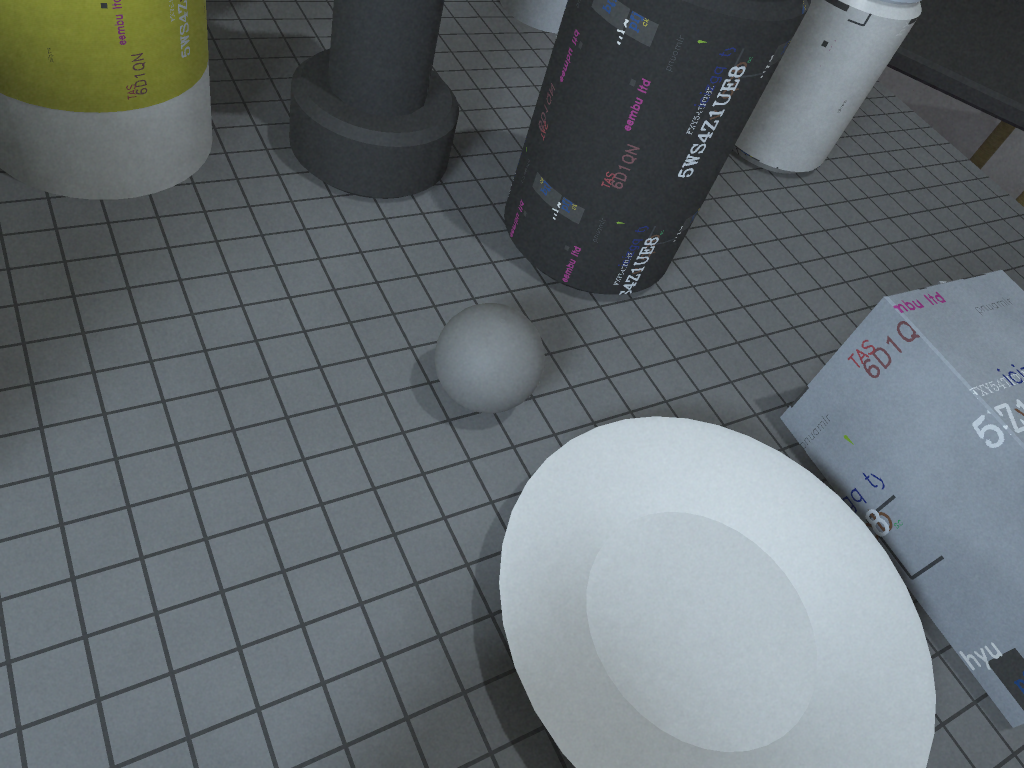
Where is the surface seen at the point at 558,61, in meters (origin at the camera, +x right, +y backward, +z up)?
(0.017, -0.294, 0.120)

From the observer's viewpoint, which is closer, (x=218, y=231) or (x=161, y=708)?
(x=161, y=708)

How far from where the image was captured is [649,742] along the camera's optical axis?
22.6 centimetres

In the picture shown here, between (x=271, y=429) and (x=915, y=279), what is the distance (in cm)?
34.2

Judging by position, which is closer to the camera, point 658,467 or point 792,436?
point 658,467

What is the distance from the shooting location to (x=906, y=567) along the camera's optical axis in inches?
11.47

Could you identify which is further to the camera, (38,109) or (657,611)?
(38,109)

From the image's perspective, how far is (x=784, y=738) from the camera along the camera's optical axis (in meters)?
0.241

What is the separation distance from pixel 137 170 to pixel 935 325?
30.2 cm

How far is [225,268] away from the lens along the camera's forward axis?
1.012 ft

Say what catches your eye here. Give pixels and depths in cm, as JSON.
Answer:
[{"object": "ball", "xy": [489, 358], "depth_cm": 26.6}]

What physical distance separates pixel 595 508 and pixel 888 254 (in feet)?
0.868

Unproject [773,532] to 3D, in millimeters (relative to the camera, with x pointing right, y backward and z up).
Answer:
(94, -285, -53)

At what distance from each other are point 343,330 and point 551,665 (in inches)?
5.82

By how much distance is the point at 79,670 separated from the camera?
20.9 cm

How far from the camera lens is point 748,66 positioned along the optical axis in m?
0.267

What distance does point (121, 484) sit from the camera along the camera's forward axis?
0.244 meters

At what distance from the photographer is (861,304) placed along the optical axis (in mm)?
397
